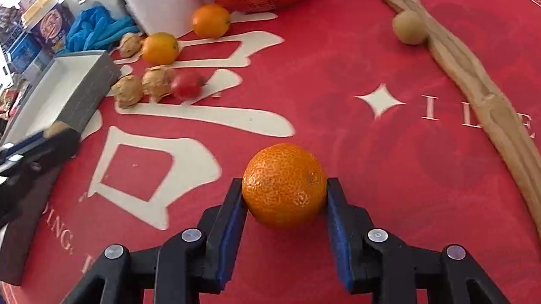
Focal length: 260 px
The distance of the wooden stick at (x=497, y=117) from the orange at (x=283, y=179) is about 12.7 cm.
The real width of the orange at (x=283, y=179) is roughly 3.4 cm.
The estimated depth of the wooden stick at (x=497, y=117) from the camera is 11.6 cm.
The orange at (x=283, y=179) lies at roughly 9.7 cm from the camera.
